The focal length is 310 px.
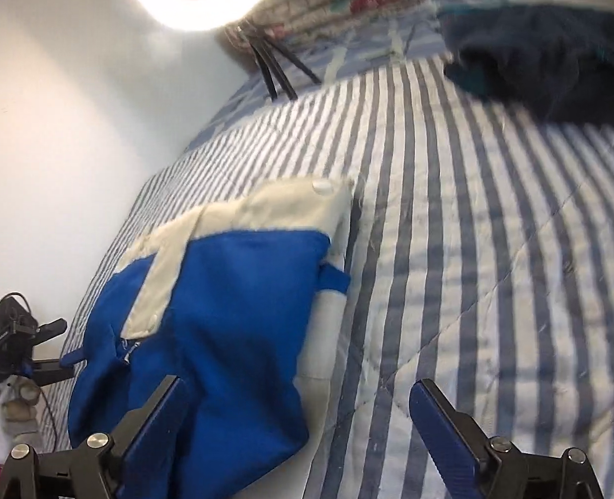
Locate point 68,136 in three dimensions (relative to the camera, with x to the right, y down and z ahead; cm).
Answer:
(-55.1, -29.3, 52.6)

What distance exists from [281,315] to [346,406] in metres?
0.063

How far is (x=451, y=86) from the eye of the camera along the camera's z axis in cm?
30.5

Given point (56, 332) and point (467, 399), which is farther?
point (56, 332)

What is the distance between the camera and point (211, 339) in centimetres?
16.7

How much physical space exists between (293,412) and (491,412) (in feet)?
0.324

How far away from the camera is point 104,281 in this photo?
50.6 centimetres

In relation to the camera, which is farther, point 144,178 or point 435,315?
point 144,178

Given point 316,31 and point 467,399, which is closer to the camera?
point 467,399

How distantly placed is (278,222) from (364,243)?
63 mm

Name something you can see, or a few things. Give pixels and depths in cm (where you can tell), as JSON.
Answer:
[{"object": "folded floral quilt", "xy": [343, 3]}, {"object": "white wall", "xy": [19, 146]}, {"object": "striped bedspread", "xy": [492, 295], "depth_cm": 14.8}]

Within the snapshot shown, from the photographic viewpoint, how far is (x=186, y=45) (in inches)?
33.65

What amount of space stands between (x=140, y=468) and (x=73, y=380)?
464mm

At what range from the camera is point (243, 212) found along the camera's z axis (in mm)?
242

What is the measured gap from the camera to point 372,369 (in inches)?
6.26

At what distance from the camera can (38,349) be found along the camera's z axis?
1.344 feet

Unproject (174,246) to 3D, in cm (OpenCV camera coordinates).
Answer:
(-12.5, -0.6, 27.1)

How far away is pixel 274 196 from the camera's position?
237 mm
